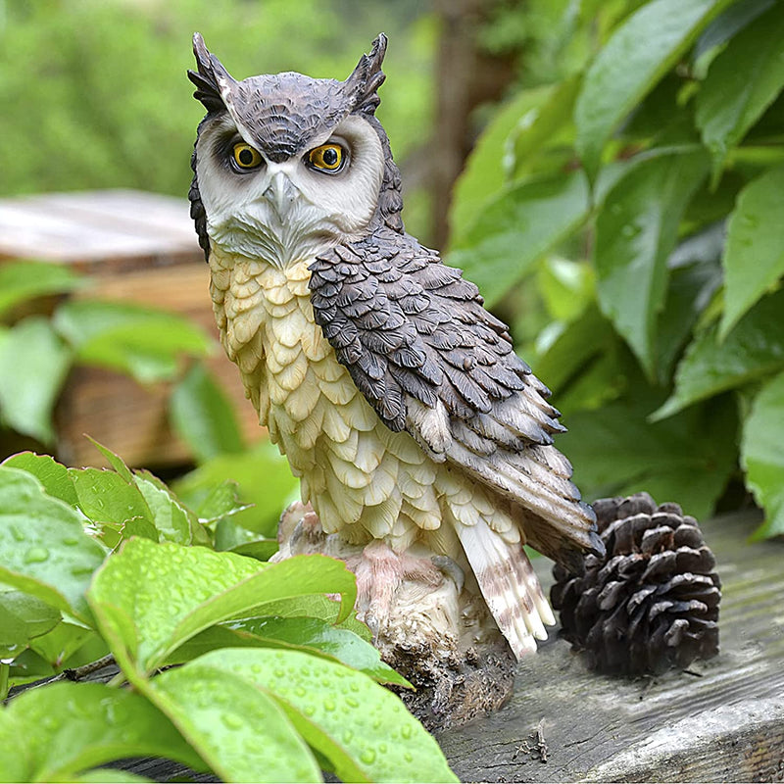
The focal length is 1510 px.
- How long is the resin garden ornament, measured along its longest visible side (cm)? Digits only.
= 20.2
- At what distance from the camera does the pine cone appear (cm)? Digits only.
= 46.4
- Is the pine cone's width under 2 centimetres? Write 1 for yes and 0 for no.
= 0
- Can you measure the pine cone at (642, 591) to the resin garden ornament at (380, 382) (cm)? Digits only.
= 11.6
